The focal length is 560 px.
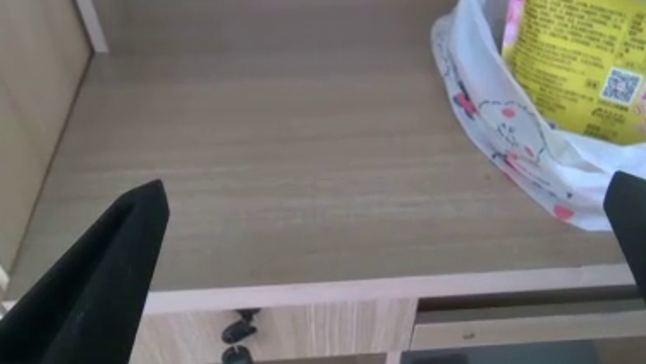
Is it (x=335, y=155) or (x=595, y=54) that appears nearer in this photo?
(x=595, y=54)

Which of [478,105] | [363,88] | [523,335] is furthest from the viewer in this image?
[363,88]

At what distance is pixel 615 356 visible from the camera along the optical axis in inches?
39.38

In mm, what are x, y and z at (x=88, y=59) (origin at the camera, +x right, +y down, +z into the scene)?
(-236, -124, 585)

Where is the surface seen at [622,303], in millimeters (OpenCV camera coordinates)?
(262, 106, 478)

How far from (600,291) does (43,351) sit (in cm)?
48.8

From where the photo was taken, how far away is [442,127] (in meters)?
0.517

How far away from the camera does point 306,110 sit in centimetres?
53.4

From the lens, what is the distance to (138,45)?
0.606 metres

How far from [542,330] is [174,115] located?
1.275 ft

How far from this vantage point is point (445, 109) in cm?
53.6

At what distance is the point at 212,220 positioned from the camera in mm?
443

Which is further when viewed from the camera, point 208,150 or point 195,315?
point 208,150

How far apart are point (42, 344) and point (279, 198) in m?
0.370

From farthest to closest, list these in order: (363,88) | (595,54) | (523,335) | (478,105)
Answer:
(363,88), (523,335), (478,105), (595,54)

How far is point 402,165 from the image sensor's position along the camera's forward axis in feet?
1.587

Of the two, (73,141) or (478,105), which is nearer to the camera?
(478,105)

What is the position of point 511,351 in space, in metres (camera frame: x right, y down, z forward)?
(0.367, 0.327, 1.062)

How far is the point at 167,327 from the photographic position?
1.475 feet

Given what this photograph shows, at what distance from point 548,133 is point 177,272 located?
28.6 centimetres

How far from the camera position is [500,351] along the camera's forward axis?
106.6 centimetres

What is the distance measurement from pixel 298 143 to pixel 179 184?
0.109m

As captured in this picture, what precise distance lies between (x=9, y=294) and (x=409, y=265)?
0.950 ft
